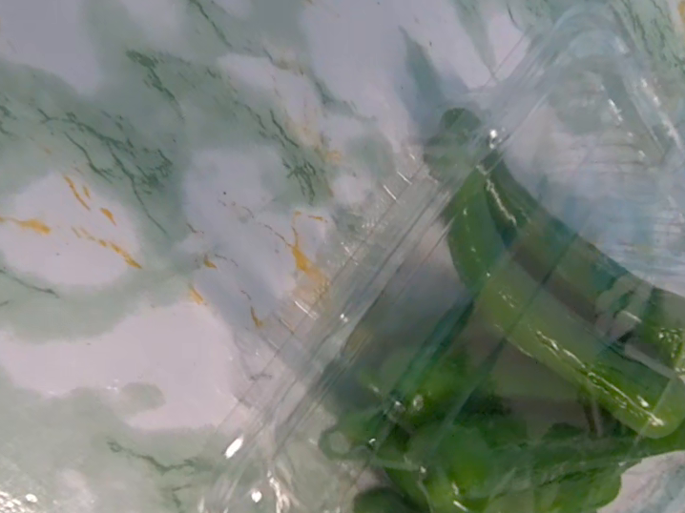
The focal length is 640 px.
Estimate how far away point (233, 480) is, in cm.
18.8
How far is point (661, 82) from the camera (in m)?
0.23
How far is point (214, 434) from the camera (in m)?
0.18
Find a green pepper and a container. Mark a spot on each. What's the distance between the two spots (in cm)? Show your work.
Green pepper: at (634, 385), depth ≈ 18.5 cm
Container: at (551, 489), depth ≈ 19.6 cm
Difference across the image ≈ 3.7 cm
Depth difference = 19.6 - 18.5 = 1.1 cm
Distance = sqrt(difference across the image^2 + depth difference^2) = sqrt(3.7^2 + 1.1^2) = 3.9 cm
